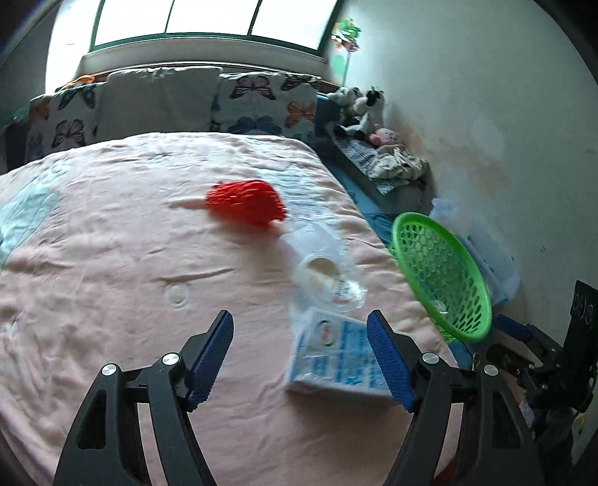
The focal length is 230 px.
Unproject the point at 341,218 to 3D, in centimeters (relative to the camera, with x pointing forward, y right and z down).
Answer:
(34.2, 6.5, -5.5)

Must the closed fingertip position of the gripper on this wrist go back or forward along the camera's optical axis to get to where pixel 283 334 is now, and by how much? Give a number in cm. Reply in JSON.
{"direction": "forward", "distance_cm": 6.9}

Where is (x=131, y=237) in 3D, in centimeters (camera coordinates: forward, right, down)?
(21.4, -19.1, -1.9)

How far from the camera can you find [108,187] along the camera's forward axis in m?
0.251

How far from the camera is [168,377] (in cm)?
6.2

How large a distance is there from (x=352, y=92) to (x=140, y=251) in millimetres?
1435

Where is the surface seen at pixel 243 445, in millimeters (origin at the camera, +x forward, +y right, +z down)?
(124, -41, 142)

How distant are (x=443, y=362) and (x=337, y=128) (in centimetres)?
136.5

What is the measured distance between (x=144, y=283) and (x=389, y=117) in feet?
4.653

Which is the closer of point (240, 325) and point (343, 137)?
point (240, 325)

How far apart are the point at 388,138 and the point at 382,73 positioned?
51.4cm

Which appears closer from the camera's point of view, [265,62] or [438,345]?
[438,345]

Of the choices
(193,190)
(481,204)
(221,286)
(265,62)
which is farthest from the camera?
(265,62)

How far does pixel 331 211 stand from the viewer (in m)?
0.355

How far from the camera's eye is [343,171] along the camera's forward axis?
1219 mm

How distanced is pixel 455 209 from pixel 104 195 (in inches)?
44.35

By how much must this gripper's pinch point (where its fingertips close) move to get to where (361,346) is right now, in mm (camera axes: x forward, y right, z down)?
(37, 51, 38)

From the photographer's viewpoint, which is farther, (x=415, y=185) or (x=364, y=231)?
(x=415, y=185)

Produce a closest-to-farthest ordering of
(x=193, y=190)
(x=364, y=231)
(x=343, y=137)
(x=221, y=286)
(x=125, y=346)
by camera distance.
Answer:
(x=125, y=346) < (x=221, y=286) < (x=193, y=190) < (x=364, y=231) < (x=343, y=137)

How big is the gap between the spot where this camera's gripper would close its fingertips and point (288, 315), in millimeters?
88

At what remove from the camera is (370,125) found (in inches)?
42.57

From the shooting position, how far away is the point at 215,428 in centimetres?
12.7

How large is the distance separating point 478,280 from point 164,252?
1.820 feet

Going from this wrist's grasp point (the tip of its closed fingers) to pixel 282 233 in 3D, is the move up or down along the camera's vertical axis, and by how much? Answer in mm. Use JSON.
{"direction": "up", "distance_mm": 61}

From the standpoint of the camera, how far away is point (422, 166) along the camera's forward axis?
0.955m

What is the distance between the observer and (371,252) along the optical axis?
306 mm

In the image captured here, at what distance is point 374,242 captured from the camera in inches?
12.92
